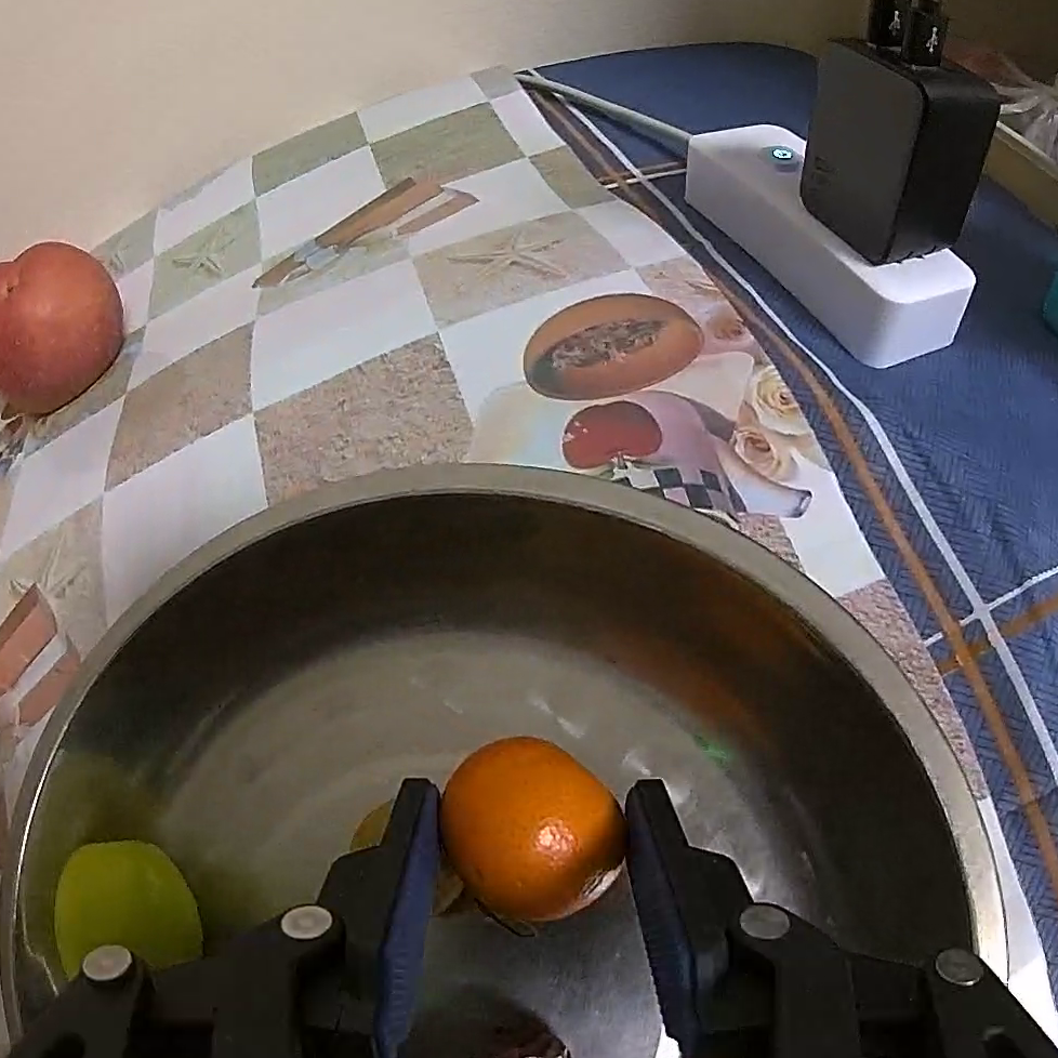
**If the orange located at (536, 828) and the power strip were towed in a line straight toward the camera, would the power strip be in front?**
no

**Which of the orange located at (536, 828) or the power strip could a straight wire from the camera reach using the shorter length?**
the orange

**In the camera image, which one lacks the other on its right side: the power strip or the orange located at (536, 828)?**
the power strip

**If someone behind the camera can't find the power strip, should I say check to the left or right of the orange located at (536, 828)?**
right

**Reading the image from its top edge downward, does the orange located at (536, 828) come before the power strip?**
no

